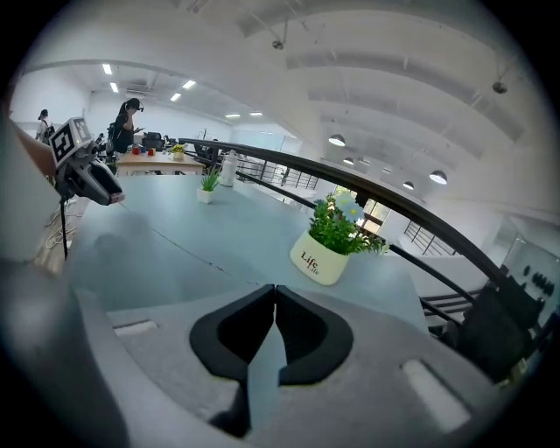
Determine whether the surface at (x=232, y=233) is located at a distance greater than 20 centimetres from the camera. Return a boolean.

True

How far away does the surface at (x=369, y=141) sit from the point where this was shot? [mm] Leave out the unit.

4016

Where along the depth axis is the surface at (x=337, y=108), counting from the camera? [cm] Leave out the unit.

330.6

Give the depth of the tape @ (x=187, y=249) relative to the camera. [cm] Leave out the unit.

22.7

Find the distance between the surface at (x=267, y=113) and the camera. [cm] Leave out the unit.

296.7

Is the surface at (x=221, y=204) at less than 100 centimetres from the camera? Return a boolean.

True

